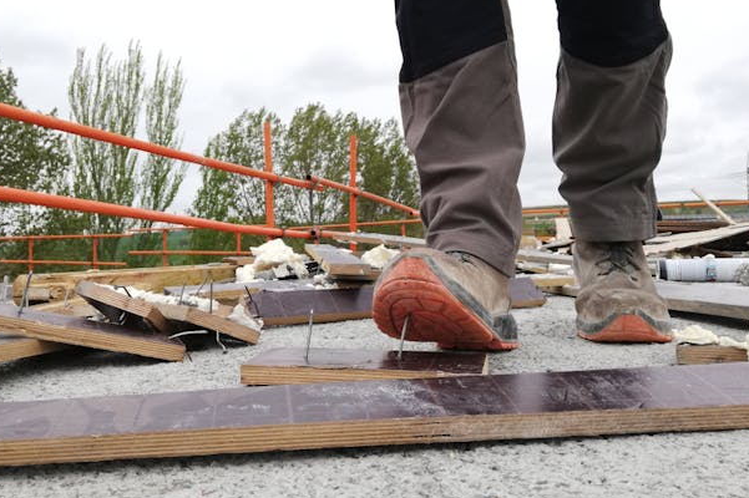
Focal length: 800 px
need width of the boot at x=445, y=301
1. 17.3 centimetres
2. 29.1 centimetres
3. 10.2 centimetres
3. 10.2 centimetres
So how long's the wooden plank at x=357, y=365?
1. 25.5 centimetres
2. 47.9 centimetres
1. 25.5 centimetres
